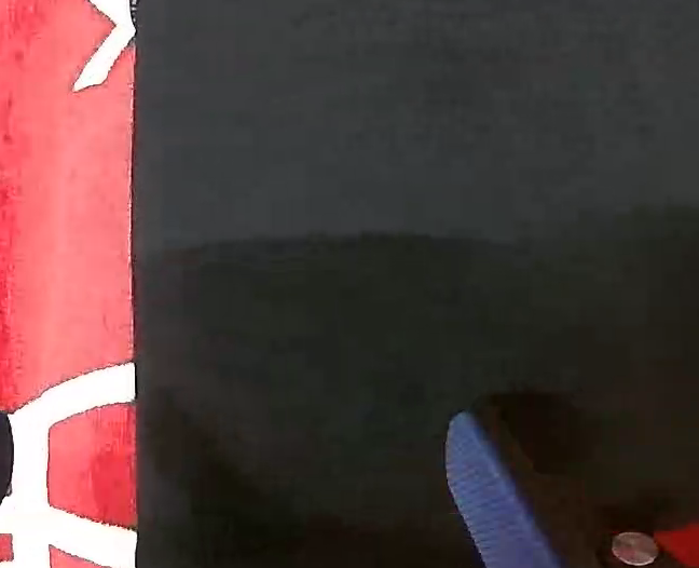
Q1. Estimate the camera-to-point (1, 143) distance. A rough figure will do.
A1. 24 centimetres

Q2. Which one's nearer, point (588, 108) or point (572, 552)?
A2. point (572, 552)

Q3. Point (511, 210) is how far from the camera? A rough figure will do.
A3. 14 centimetres

